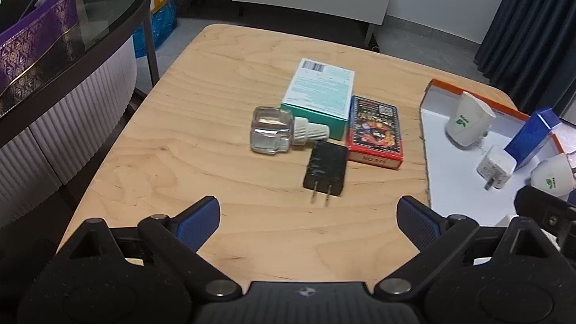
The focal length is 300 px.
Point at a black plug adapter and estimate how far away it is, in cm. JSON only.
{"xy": [325, 168], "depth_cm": 25.9}
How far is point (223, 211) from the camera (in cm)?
23.4
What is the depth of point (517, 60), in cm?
112.6
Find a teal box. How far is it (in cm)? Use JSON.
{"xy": [321, 97], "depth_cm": 31.5}
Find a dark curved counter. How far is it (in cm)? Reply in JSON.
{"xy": [93, 28], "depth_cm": 30.4}
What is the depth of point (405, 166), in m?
0.31
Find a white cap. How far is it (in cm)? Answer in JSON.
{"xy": [316, 132], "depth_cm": 28.9}
